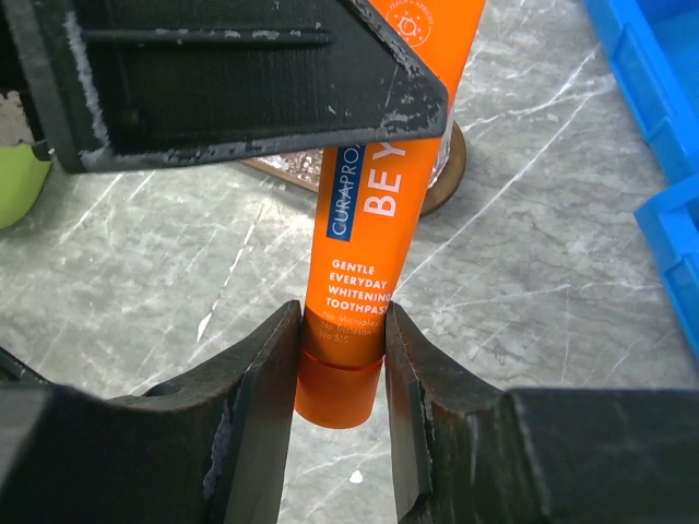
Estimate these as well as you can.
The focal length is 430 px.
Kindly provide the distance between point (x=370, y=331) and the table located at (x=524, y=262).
Around 0.221 m
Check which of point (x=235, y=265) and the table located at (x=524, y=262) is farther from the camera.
Point (x=235, y=265)
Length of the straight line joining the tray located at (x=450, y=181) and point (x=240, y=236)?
Around 0.189 m
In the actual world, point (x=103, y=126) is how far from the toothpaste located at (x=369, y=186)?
Around 0.067 m
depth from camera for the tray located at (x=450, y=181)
Around 0.319 m
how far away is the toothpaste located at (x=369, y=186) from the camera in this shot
Around 0.122 m
